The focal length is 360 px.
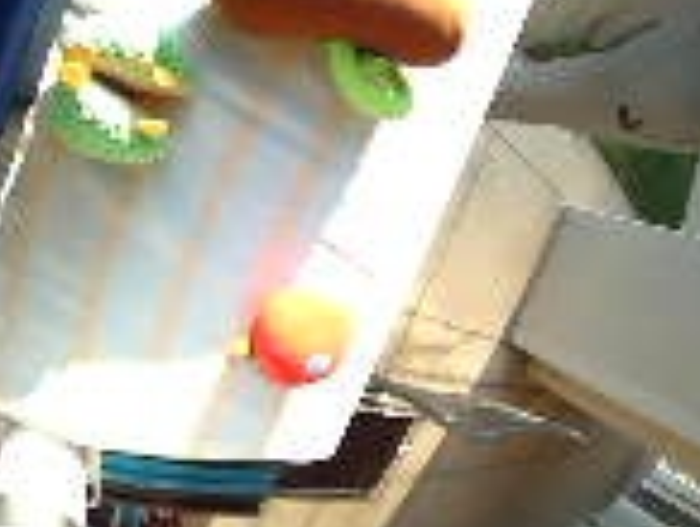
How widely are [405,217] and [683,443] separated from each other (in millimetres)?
1507

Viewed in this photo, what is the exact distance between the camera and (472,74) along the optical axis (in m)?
0.34

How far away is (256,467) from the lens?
1.480 feet

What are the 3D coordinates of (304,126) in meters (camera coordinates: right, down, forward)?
(-0.040, -0.110, 0.285)

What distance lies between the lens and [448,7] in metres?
0.22

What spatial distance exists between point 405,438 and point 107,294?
0.84 meters

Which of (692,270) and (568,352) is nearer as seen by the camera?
(692,270)

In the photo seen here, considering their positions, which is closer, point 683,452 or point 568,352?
point 683,452

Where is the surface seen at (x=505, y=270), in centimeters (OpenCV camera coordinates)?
(69.7, 4.3, 153.7)

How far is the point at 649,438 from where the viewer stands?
110.0cm

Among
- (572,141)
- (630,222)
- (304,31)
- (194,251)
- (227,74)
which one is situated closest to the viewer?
(304,31)

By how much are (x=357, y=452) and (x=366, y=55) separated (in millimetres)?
850

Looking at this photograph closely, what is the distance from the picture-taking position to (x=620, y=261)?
52.23 inches

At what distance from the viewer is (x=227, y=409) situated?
330mm

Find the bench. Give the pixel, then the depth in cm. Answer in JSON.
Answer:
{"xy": [184, 256], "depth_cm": 27.5}

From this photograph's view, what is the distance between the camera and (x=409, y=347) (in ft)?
4.62

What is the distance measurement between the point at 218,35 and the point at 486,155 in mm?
1269

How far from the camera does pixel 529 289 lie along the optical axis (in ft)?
5.53
